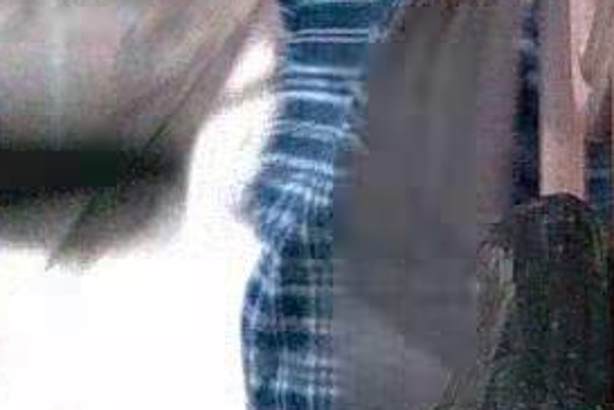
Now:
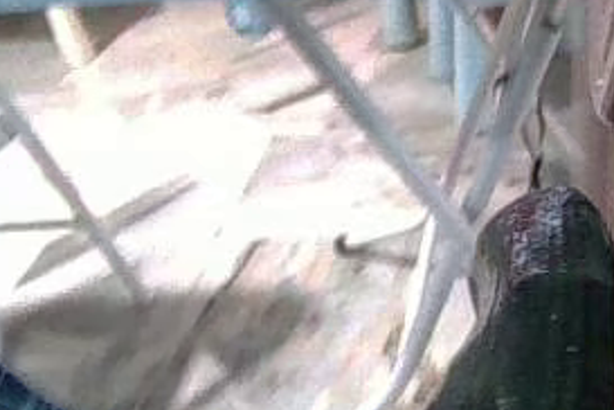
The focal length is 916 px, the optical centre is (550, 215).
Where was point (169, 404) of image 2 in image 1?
[226, 83]
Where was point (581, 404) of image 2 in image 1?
on the gripper
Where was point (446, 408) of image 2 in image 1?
on the gripper
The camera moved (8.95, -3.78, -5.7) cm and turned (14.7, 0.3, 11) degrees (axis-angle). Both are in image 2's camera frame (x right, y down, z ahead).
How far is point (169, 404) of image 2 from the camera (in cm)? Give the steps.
In image 1: (226, 83)
Lens distortion: small
Corrected for the turn = (226, 83) rotated by (-14.7, -0.3, -11) degrees = (222, 383)
Disparity in x = 222 - 169 = 53 px
Pixels from centre = 222 - 550 = -328 px
Depth = (focal length · move right - pixels from centre · move ahead) / disparity = (916 · 8.95 - (-328) · (-5.7)) / 53 = (8198.2 - 1869.6) / 53 = 6328.6 / 53 = 119.4 cm
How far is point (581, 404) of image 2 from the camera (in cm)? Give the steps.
In image 1: it moves with the camera, so can't triangulate
Depth by eye ≈ 6.1 cm
